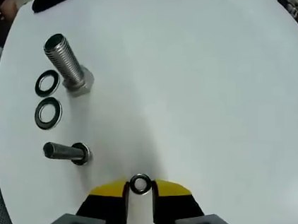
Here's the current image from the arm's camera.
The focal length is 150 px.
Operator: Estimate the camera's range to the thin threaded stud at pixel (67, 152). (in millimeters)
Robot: 80 mm
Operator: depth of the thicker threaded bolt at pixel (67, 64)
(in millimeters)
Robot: 98 mm
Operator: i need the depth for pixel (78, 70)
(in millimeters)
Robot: 114 mm
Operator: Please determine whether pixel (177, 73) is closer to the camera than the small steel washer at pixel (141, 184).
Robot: no
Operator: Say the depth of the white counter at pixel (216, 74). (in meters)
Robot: 0.162 m
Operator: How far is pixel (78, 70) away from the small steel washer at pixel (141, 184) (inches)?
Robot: 4.4 in
